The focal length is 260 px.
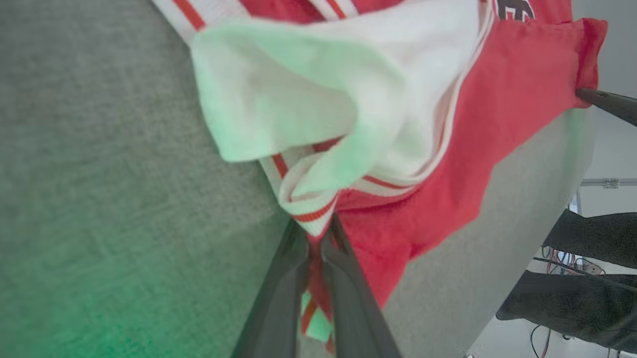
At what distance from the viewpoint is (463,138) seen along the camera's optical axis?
5.79 inches

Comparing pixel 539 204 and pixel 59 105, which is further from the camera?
pixel 539 204

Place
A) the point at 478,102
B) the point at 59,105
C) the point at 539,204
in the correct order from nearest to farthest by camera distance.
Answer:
the point at 59,105 → the point at 478,102 → the point at 539,204

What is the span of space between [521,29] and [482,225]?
5.98 inches

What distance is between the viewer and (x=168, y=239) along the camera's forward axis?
8.0cm

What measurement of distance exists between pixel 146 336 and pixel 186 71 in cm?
8.4

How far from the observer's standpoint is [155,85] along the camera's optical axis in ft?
0.251

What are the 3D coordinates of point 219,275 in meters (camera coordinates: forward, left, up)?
(0.088, 0.033, -0.033)

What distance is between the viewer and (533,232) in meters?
0.226

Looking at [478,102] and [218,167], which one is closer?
[218,167]

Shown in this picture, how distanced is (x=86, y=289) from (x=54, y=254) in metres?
0.013

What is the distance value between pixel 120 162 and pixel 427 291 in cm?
15.5

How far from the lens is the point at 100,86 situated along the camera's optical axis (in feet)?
0.231

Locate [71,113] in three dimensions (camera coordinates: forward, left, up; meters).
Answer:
(0.068, 0.068, 0.018)

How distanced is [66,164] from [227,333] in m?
0.072

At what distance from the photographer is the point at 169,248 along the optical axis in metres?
0.080

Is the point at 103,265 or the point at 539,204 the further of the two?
the point at 539,204

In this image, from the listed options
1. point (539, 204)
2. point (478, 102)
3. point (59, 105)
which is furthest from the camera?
point (539, 204)

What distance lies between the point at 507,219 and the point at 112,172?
23.6 cm

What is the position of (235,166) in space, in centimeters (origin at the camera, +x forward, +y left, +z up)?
(8.8, 2.8, 0.5)

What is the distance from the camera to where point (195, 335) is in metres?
0.085

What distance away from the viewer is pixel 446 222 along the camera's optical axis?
5.29 inches

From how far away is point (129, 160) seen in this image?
0.074 meters
